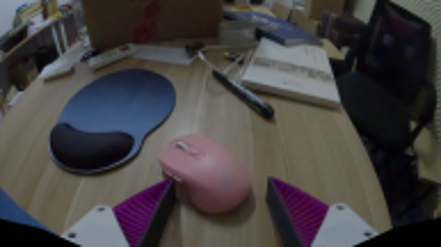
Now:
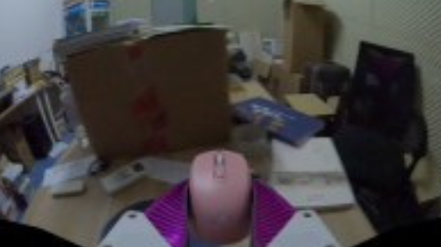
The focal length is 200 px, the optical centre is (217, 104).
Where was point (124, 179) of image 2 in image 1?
[109, 57]
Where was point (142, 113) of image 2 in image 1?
[138, 0]
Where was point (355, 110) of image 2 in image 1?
[365, 60]
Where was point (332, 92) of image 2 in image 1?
[347, 42]
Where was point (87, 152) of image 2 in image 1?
[87, 47]
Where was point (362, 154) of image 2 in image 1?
[366, 101]
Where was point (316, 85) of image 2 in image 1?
[332, 32]
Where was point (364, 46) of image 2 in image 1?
[381, 1]
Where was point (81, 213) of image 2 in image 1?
[61, 88]
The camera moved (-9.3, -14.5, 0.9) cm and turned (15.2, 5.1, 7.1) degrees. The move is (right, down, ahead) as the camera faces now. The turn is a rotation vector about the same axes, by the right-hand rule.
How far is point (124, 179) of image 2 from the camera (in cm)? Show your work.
Same point in image 1: (109, 57)
Lens distortion: too large to triangulate
Estimated depth ≈ 41.3 cm
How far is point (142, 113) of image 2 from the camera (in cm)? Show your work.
Same point in image 1: (138, 0)
Lens distortion: too large to triangulate
Estimated depth ≈ 47.5 cm
